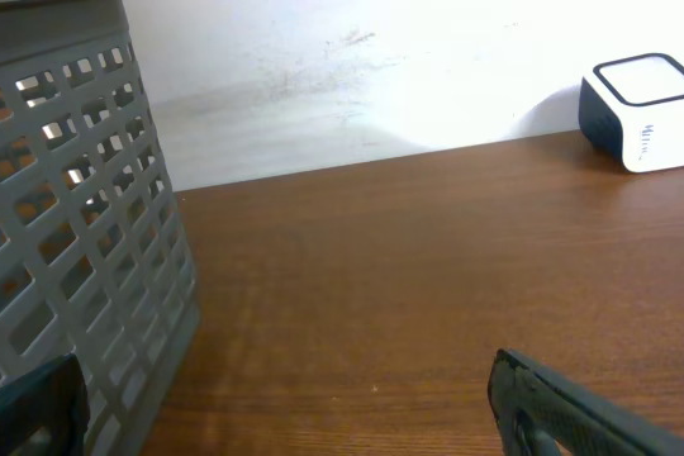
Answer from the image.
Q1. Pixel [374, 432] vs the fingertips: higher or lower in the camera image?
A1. Lower

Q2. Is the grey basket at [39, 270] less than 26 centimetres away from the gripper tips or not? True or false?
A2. True

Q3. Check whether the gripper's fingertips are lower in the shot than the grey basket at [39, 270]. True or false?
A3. True

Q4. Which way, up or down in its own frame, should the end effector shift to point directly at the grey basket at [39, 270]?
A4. Down

